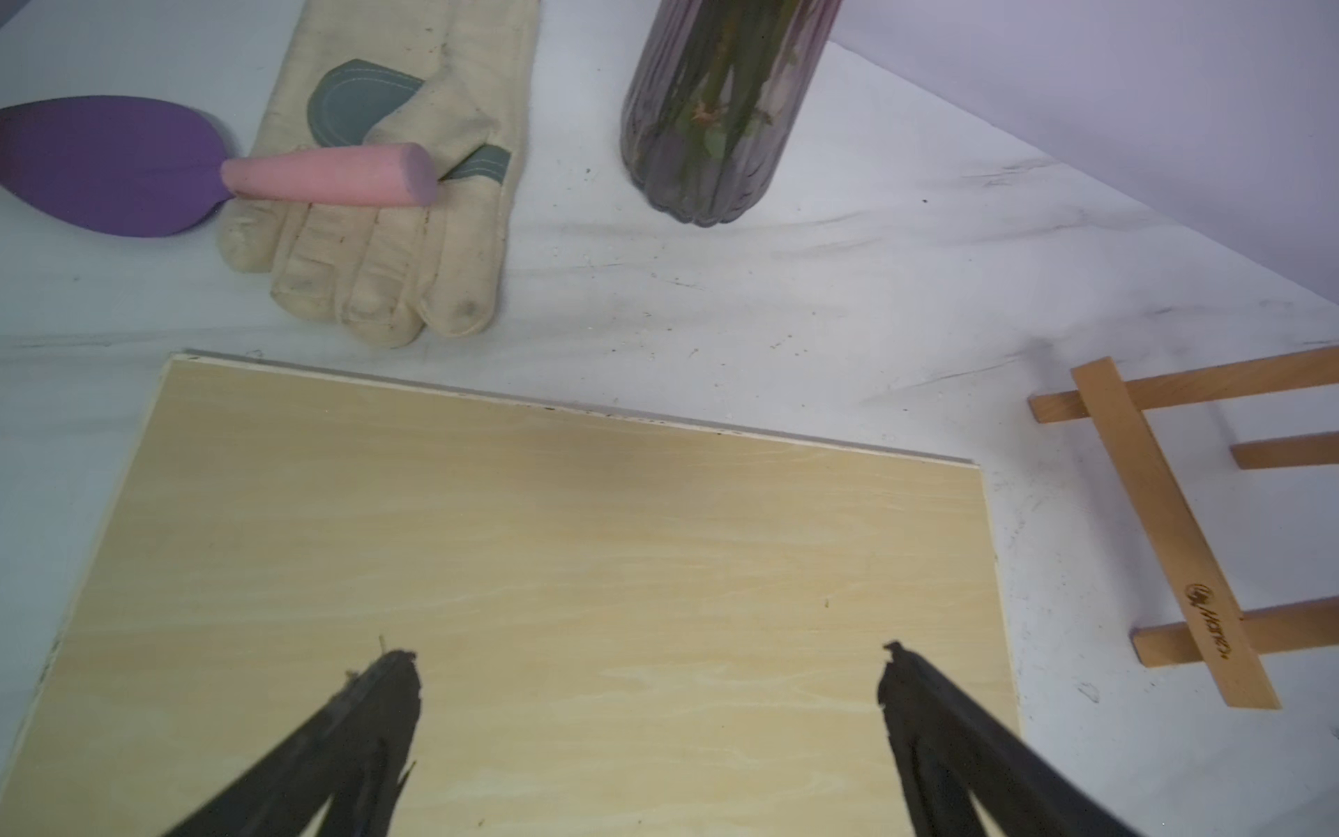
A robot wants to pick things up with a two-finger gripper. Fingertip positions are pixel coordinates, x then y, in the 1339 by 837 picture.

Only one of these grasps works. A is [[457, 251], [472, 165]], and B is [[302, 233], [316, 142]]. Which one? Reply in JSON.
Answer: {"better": "B", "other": "slips"}

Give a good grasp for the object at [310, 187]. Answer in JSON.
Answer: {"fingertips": [[321, 240], [338, 137]]}

